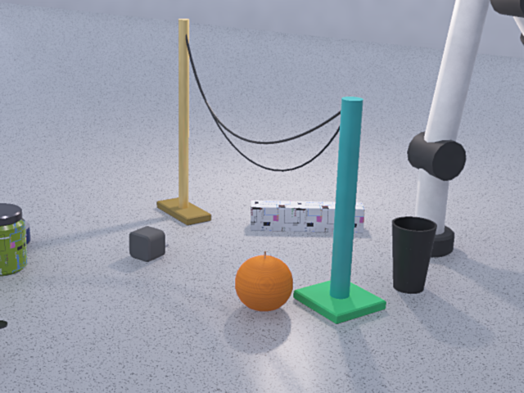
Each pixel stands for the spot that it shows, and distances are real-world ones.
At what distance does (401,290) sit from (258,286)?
0.793ft

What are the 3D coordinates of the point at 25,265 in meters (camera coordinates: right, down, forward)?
(-0.362, 0.106, 1.246)

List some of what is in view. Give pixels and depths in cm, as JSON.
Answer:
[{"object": "plug", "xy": [147, 243], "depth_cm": 127.6}]

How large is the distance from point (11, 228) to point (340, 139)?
504 mm

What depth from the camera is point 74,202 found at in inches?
61.38

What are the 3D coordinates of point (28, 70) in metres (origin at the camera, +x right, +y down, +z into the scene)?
(-0.854, -0.462, 2.973)

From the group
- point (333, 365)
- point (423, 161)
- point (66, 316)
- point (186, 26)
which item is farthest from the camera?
point (186, 26)

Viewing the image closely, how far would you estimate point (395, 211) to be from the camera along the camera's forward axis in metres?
1.567

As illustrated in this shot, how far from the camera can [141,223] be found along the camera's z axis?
4.784 feet

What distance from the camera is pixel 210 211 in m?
1.534

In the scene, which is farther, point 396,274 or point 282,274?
point 396,274

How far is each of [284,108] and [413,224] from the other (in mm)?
1280

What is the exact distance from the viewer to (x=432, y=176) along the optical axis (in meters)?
1.320

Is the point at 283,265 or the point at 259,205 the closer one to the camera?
the point at 283,265

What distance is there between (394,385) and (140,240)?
0.499 m

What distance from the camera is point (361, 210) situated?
1435 mm

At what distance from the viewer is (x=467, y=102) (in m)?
2.636

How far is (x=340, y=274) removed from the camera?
1136 millimetres
